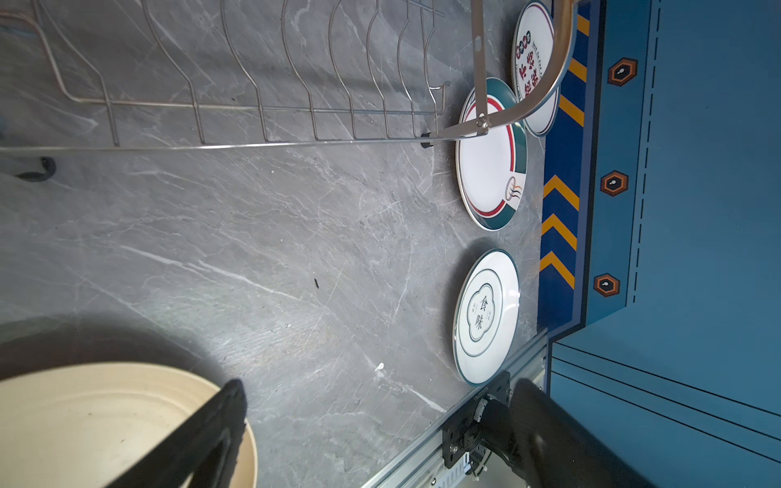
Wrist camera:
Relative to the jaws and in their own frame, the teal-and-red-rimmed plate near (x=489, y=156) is 0.174 metres to the right, 0.005 metres up and 0.369 metres forward.
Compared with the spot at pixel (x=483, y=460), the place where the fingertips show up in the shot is higher.
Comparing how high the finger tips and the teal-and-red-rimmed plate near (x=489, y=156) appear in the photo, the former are lower.
